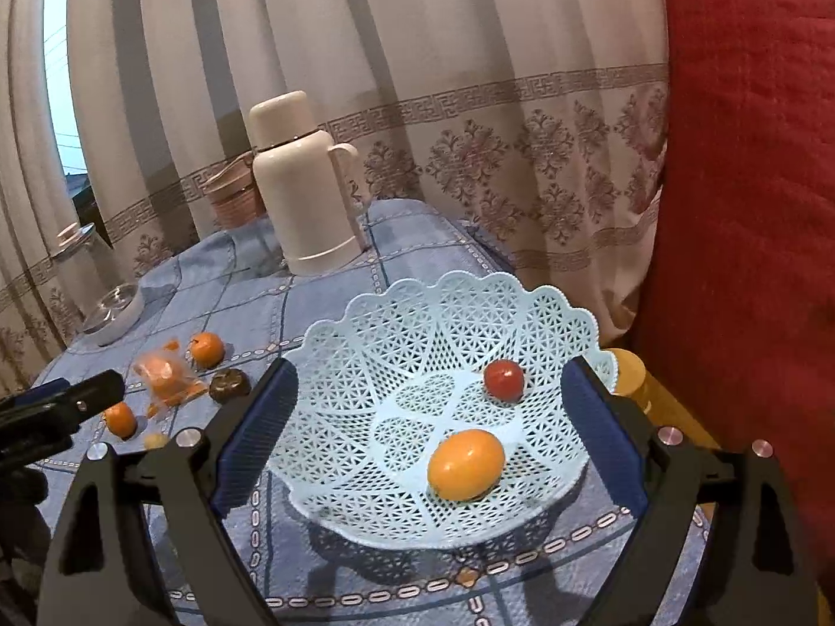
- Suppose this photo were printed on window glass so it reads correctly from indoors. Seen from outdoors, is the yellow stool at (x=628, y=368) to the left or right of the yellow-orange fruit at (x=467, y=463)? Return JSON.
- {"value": "left"}
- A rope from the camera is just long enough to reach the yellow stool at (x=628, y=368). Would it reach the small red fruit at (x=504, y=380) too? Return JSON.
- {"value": "yes"}
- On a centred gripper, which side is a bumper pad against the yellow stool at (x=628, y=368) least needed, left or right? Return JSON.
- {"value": "left"}
